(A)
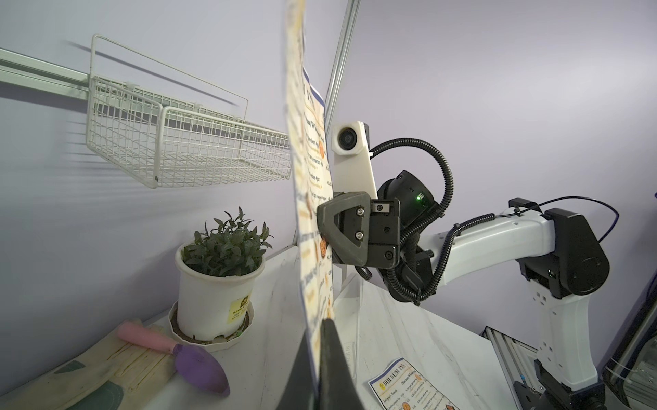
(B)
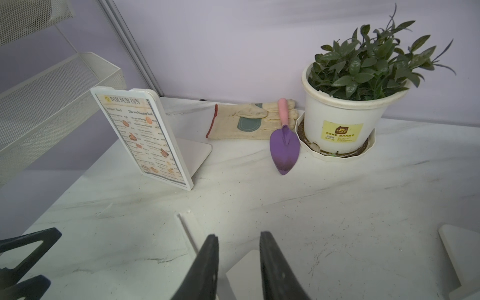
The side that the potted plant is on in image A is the left.
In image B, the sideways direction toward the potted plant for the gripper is right.
